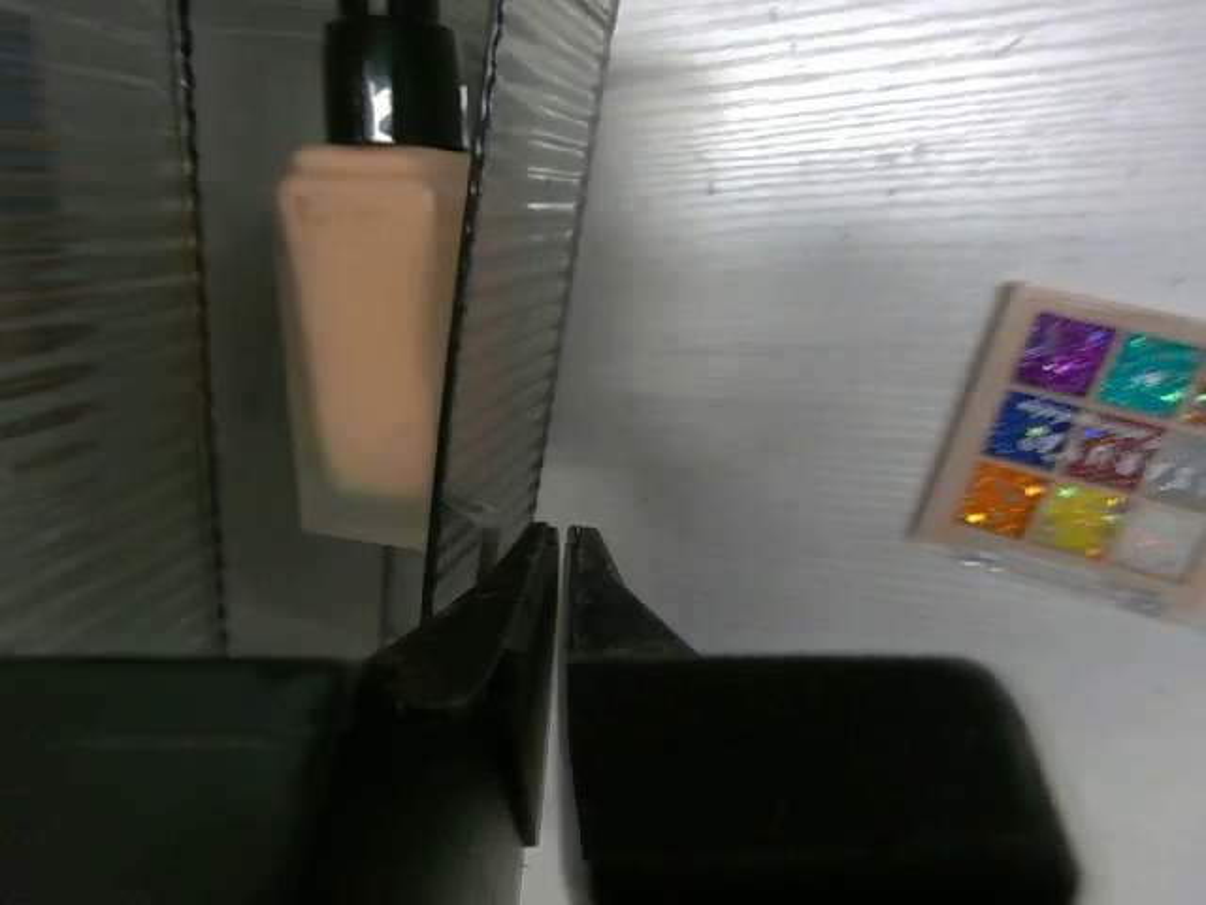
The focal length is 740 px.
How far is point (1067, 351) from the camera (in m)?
0.174
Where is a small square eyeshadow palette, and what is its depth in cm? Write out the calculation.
Pixel: (1075, 457)
Opposite edges: (1059, 563), (1131, 307)
Apparent size = sqrt((1131 - 1059)^2 + (563 - 307)^2) = 266 px
Physical size ≈ 6.6 cm
Depth = focal length * physical size / apparent size = 740 * 6.6 / 266 = 18.4 cm
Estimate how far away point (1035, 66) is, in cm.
16.1
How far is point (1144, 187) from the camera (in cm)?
16.3
